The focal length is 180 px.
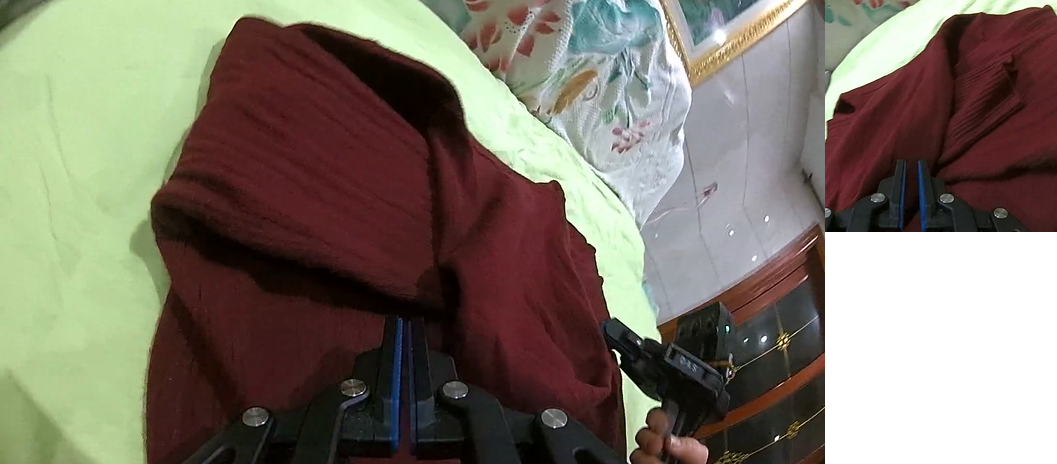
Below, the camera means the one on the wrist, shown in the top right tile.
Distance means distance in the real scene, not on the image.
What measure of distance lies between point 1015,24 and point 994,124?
0.122 m

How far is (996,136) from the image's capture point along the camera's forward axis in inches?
5.32

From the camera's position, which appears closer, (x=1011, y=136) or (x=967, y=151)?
(x=1011, y=136)

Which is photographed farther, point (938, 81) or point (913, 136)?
point (938, 81)

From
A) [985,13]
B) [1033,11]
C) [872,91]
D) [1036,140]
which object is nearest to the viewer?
[1036,140]

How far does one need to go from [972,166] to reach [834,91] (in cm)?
51.5

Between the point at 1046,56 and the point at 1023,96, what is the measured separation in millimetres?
44

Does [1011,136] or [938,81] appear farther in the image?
[938,81]

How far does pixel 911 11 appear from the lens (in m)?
0.361

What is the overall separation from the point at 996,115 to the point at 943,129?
0.048m

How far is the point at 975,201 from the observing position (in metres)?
0.124

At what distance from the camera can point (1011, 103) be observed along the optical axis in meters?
0.134

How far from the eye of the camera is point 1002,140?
129 mm

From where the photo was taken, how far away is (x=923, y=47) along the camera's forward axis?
290 mm

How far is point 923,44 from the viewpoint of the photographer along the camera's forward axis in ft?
0.963

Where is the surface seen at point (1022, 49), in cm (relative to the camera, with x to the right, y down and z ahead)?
(8.4, -6.4, 15.2)

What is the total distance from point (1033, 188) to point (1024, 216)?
0.020 m

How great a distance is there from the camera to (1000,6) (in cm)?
20.5

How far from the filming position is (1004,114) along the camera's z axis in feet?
0.443

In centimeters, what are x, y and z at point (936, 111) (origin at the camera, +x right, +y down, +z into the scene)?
(-0.4, -0.4, 16.1)

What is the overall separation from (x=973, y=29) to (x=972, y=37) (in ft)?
0.038

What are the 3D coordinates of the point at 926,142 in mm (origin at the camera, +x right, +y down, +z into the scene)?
(-12, 23, 151)

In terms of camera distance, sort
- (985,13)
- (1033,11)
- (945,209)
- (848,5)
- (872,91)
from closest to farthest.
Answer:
(945,209) → (1033,11) → (985,13) → (872,91) → (848,5)
